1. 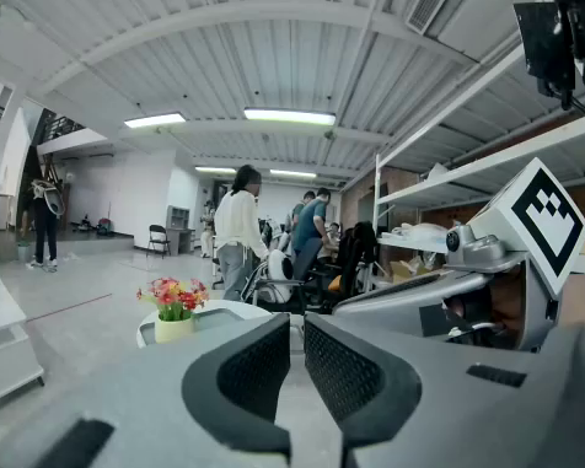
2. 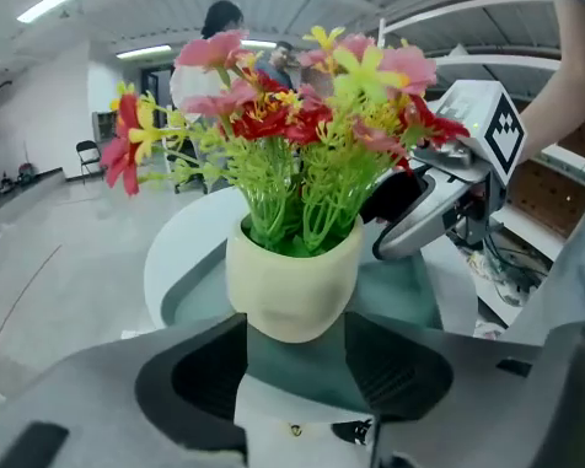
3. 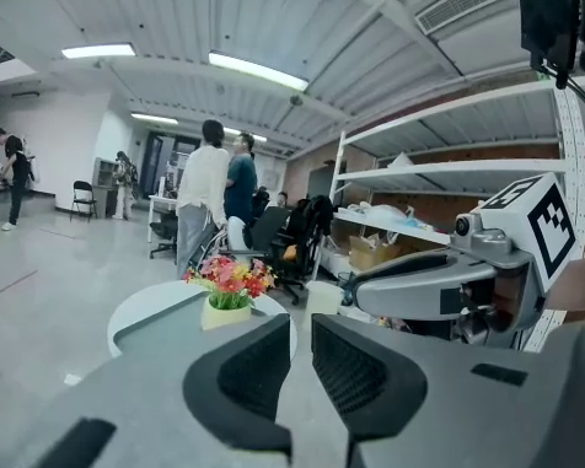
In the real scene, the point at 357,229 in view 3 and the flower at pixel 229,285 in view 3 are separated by 2.4 m, point to point.
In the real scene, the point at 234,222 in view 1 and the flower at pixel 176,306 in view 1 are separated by 1.1 m, point to point.
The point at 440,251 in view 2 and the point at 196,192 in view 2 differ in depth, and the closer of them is the point at 440,251 in view 2.
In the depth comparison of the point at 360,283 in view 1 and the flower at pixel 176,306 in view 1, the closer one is the flower at pixel 176,306 in view 1.
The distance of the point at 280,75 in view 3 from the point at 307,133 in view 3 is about 2.7 m.
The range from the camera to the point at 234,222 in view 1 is 1.4 m.
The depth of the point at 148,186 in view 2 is 2.2 m.
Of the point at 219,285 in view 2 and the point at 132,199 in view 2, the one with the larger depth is the point at 132,199 in view 2.
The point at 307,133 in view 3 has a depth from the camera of 4.3 m.
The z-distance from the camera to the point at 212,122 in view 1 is 3.0 m.
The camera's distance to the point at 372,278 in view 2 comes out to 0.2 m.
